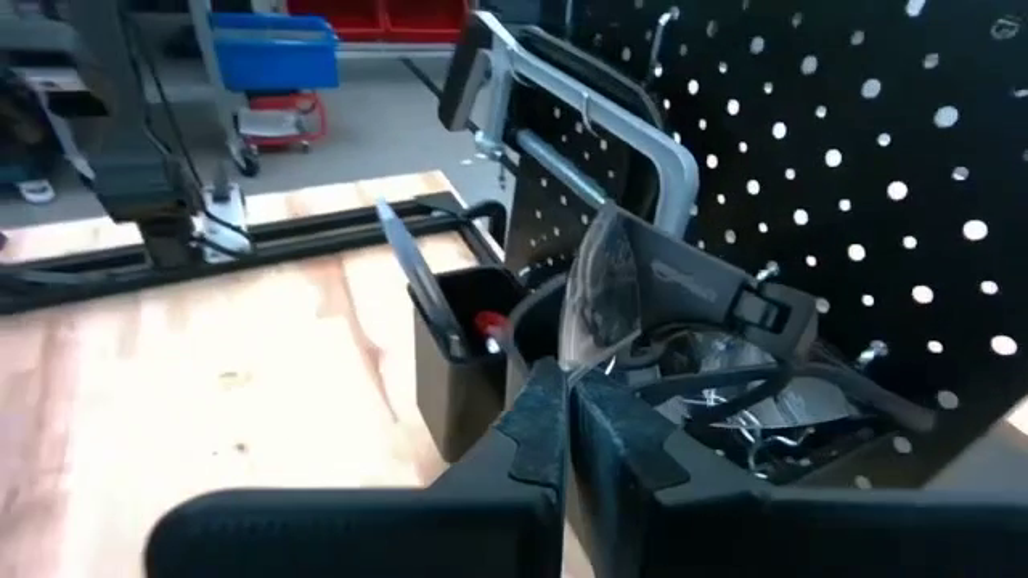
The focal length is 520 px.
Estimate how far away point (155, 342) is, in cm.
55.9
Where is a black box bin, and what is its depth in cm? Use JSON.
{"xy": [458, 382], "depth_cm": 34.9}
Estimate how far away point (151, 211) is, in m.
0.566
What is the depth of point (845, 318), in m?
0.196
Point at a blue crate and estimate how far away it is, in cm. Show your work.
Position in the image: (273, 47)
Edge pixels: (216, 52), (334, 52)
Size in pixels = 334 - 216 = 118 px
Physical size: about 49.3 cm
Distance = focal length * physical size / size in pixels = 520 * 49.3 / 118 = 217.3 cm
